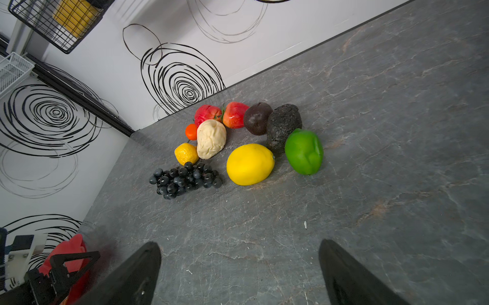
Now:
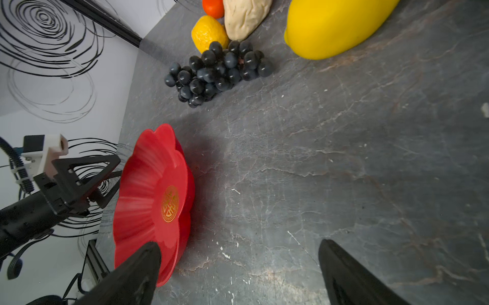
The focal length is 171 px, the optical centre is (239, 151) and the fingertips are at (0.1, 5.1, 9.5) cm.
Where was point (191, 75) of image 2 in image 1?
[169, 179]
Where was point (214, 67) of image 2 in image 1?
[186, 177]
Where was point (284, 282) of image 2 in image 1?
out of view
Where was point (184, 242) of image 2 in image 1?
out of view
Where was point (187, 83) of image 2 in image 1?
[165, 185]
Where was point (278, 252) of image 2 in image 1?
out of view
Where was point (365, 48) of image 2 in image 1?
[266, 182]
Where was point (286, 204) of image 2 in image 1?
[222, 281]
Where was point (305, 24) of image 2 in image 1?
[233, 171]
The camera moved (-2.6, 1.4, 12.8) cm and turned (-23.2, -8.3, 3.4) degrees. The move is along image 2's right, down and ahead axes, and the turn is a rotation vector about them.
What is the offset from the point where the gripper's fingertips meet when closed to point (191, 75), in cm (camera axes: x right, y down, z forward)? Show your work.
Same point in image 1: (169, 179)
Lens distortion: small, but non-square pixels can throw off triangulation
Depth ≈ 25.6 cm
Right of the camera ≈ -7.2 cm
Down from the camera ≈ -10.6 cm
From the fingertips = (right, down, depth) − fingertips = (-7.2, -10.6, 25.6) − (0.1, 5.1, 9.5) = (-7.3, -15.7, 16.1) cm
Between the fingers? no
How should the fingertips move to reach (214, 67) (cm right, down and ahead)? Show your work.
Same point in image 1: (186, 177)
Lens distortion: small, but non-square pixels can throw off triangulation
Depth ≈ 22.9 cm
Right of the camera ≈ -3.3 cm
Down from the camera ≈ -10.6 cm
From the fingertips = (right, down, depth) − fingertips = (-3.3, -10.6, 22.9) − (0.1, 5.1, 9.5) = (-3.4, -15.7, 13.4) cm
Between the fingers? no
